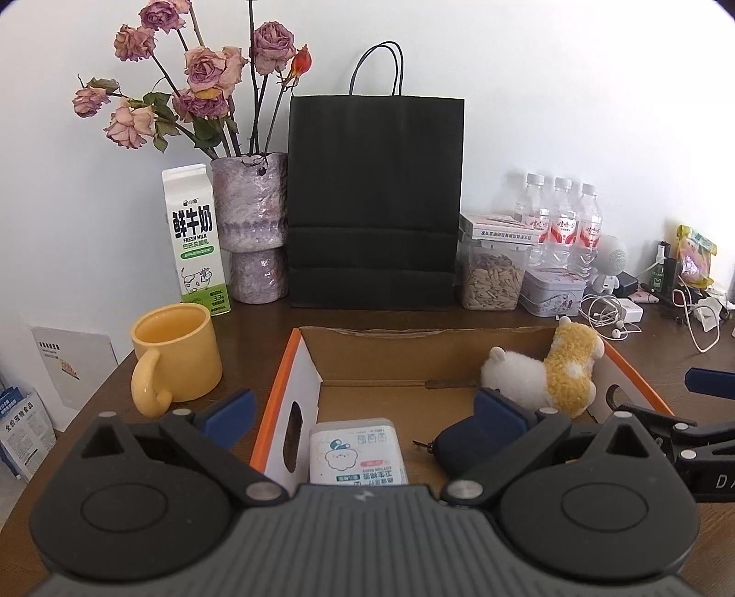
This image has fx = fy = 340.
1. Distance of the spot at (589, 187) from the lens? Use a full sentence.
The distance from the camera to the spot at (589, 187) is 521mm.
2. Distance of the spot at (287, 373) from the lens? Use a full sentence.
The distance from the camera to the spot at (287, 373) is 270mm.
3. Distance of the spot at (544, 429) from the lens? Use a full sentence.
The distance from the camera to the spot at (544, 429) is 81mm.
